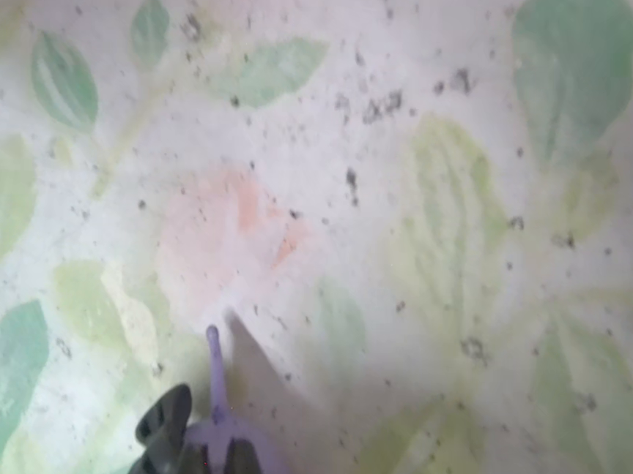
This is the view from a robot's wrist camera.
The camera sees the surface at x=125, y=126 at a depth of 0.143 m.
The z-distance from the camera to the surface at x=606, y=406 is 0.138 m.
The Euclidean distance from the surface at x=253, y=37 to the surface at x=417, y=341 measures 0.093 m.
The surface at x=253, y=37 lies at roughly 0.144 m from the camera.
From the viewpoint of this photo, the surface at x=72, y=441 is 0.137 m away.
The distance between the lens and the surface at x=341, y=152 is 0.142 m.
